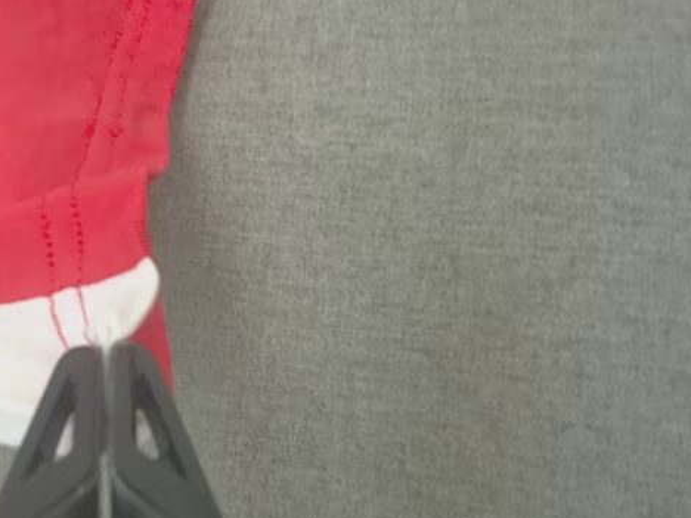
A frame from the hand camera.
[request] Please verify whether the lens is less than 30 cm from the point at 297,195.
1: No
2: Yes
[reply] 2
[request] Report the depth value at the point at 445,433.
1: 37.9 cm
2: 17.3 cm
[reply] 2
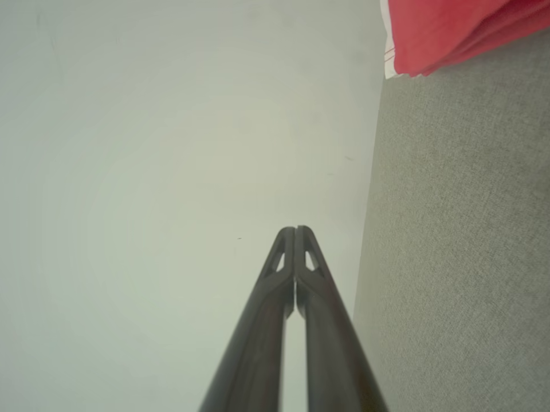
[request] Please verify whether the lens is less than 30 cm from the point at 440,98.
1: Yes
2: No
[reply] 1
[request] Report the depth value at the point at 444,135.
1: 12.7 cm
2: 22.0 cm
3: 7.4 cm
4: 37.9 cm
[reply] 2
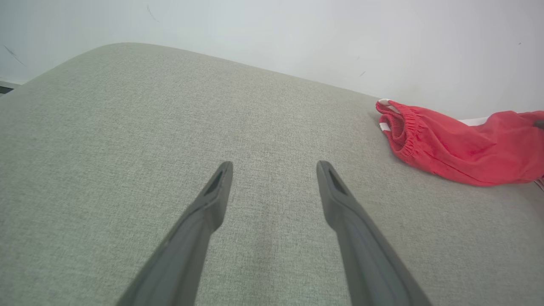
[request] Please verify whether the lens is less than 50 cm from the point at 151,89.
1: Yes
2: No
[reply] 1
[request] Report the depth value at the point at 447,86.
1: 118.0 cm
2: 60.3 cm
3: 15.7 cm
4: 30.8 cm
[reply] 2
